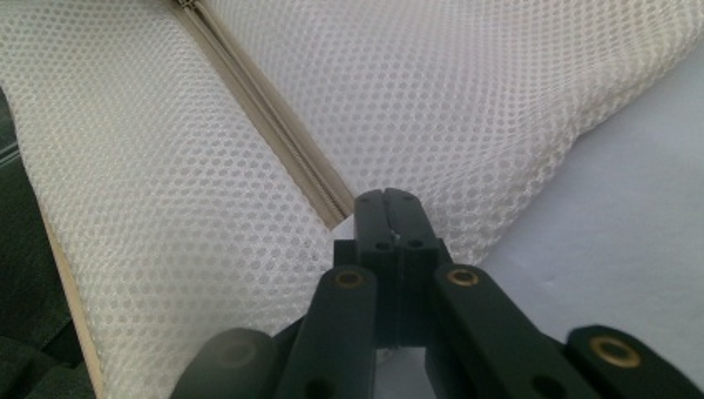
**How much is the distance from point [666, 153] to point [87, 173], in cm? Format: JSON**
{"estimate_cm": 19.8}

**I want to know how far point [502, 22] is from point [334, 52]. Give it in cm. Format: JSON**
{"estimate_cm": 8.2}

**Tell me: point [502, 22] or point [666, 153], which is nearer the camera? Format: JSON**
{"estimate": "point [666, 153]"}

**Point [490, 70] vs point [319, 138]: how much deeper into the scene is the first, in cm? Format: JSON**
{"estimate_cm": 2.8}

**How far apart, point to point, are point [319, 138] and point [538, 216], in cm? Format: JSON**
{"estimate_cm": 7.2}

